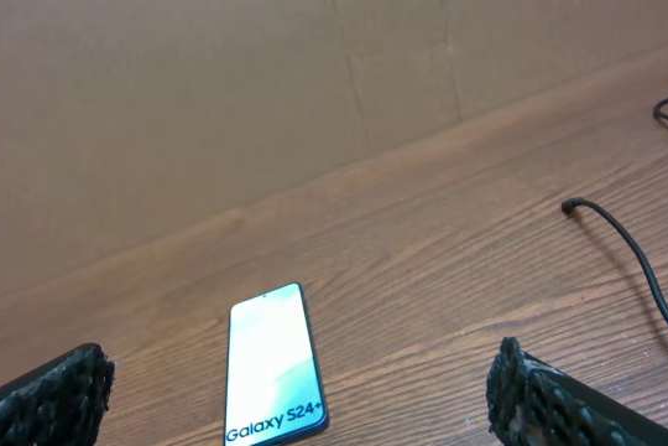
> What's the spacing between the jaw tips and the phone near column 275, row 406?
approx 0.213 meters
